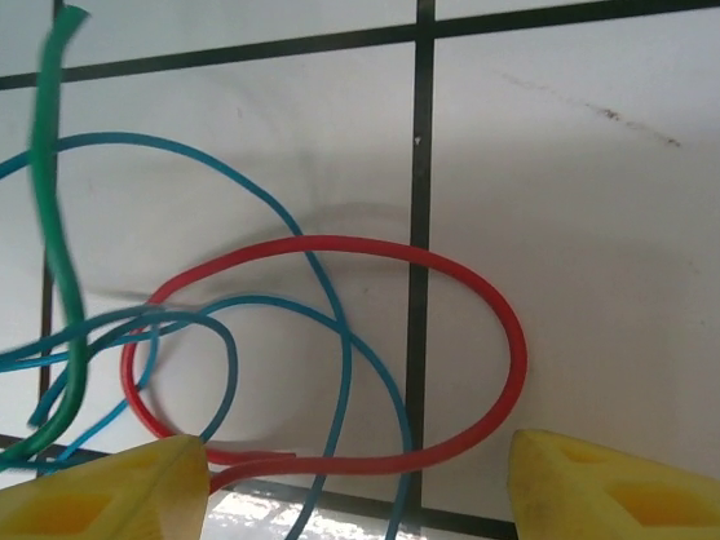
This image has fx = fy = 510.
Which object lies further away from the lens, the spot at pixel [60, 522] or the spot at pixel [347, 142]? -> The spot at pixel [347, 142]
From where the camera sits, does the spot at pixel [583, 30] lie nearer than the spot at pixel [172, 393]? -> Yep
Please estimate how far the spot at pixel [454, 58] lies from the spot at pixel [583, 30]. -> 0.024 m
